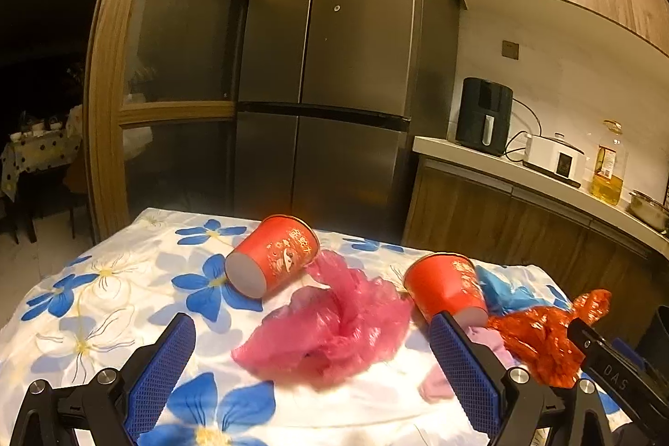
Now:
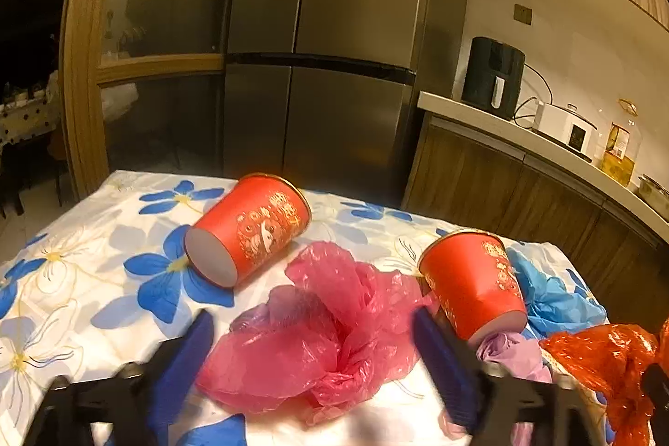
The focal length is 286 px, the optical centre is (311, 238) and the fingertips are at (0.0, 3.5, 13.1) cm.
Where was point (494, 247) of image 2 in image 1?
[462, 264]
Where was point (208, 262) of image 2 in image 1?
[243, 279]
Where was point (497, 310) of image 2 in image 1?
[459, 307]
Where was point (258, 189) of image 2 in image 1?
[280, 226]
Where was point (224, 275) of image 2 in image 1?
[256, 288]
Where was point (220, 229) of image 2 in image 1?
[255, 253]
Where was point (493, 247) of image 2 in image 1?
[460, 264]
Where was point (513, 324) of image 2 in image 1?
[476, 319]
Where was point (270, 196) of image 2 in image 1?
[289, 231]
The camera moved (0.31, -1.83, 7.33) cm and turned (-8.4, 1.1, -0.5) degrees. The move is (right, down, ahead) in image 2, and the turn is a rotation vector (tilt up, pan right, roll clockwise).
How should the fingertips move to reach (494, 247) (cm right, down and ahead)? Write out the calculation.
Match in image 1: (462, 264)
Lens distortion: too large to triangulate
Estimated depth ≈ 19.5 cm
Right of the camera ≈ 14.7 cm
Down from the camera ≈ 0.7 cm
From the fingertips = (right, down, depth) - fingertips = (14.7, 0.7, 19.5) - (0.0, 3.5, 13.1) = (14.7, -2.8, 6.4) cm
Between the fingers? no
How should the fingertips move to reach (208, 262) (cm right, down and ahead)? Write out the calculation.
Match in image 1: (243, 279)
Lens distortion: too large to triangulate
Estimated depth ≈ 19.1 cm
Right of the camera ≈ -7.2 cm
Down from the camera ≈ 1.7 cm
From the fingertips = (right, down, depth) - fingertips = (-7.2, 1.7, 19.1) - (0.0, 3.5, 13.1) = (-7.2, -1.8, 6.0) cm
Between the fingers? no
